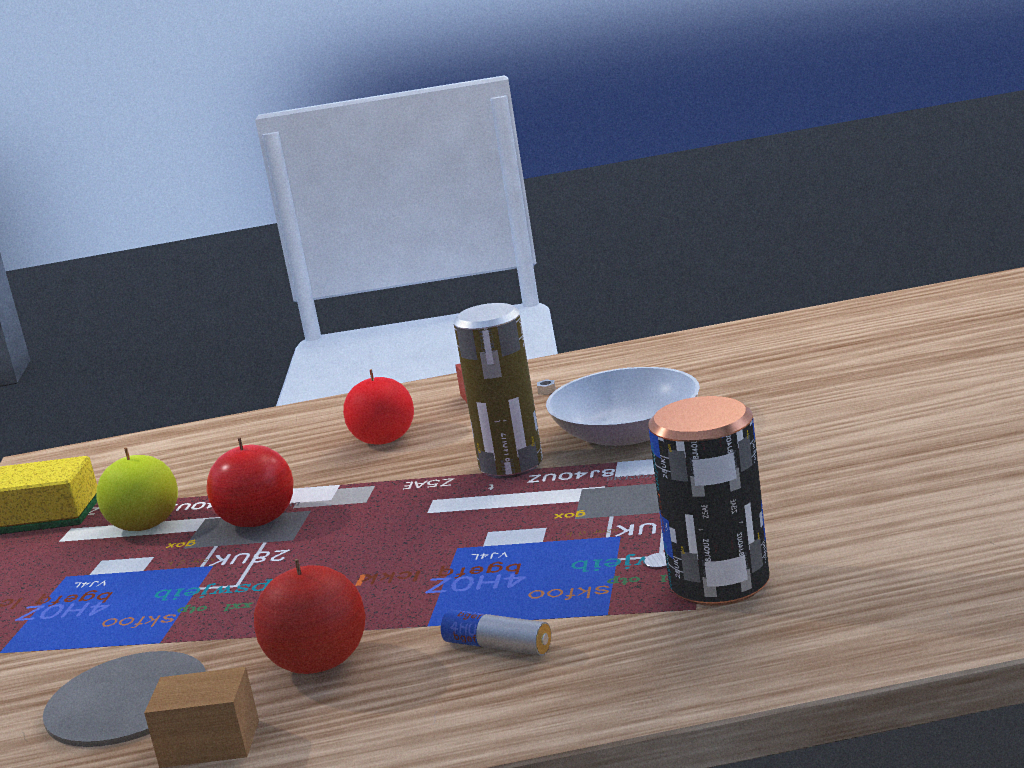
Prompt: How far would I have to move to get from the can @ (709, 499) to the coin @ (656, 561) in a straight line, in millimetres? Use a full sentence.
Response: As the crow flies, the can @ (709, 499) to the coin @ (656, 561) is 110 millimetres.

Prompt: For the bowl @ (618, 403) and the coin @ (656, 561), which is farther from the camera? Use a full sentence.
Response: Of the bowl @ (618, 403) and the coin @ (656, 561), the camera is farther from the bowl.

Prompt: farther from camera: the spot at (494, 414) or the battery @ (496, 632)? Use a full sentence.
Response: Of the spot at (494, 414) and the battery @ (496, 632), the one sitting further away is the spot at (494, 414).

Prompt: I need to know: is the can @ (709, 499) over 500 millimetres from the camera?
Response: yes

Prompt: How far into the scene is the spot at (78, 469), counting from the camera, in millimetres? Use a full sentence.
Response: In this image, the depth of the spot at (78, 469) is roughly 1252 millimetres.

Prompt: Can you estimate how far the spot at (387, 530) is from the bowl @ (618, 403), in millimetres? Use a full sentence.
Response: The bowl @ (618, 403) and the spot at (387, 530) sit about 258 millimetres from each other.

